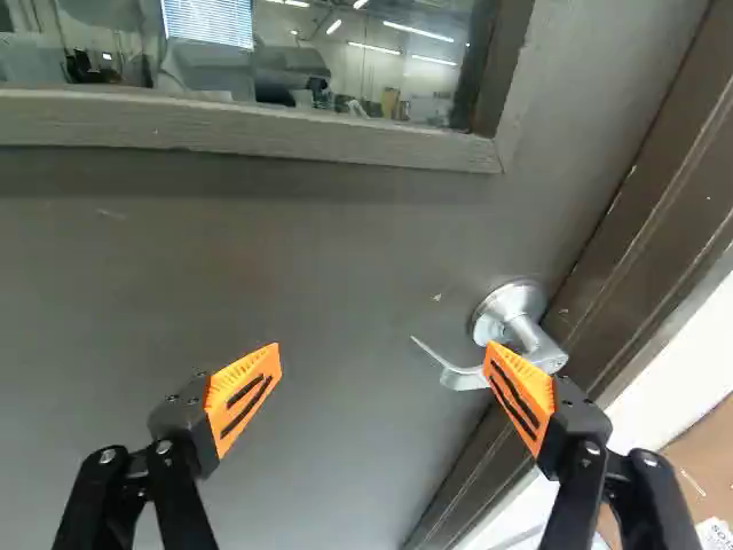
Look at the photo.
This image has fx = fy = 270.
Could you check which is nearer to the camera, the silver lever handle seen at <514, 322> or the spot at pixel <430, 131>?

the spot at pixel <430, 131>

As seen in the photo, which lies farther from the camera: the spot at pixel <475, 461> or the spot at pixel <322, 238>?

the spot at pixel <475, 461>

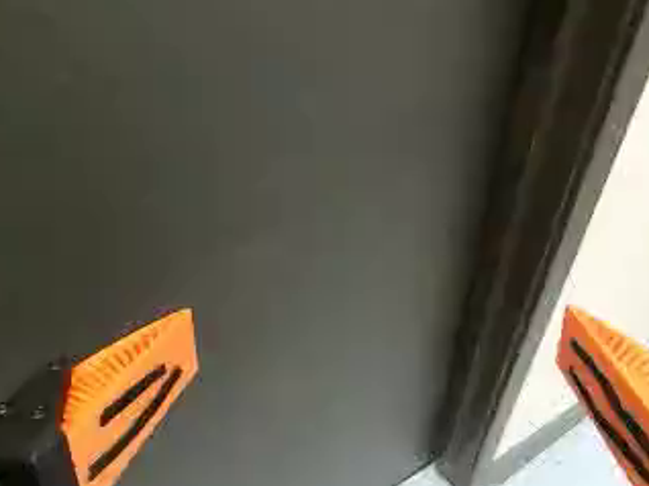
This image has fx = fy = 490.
Could you check which is nearer to the camera, the closed door seen at <107, 68> or the spot at pixel <437, 47>?

the closed door seen at <107, 68>

As seen in the photo, which lies farther from the camera: the spot at pixel <488, 362> or the spot at pixel <354, 186>?

the spot at pixel <488, 362>

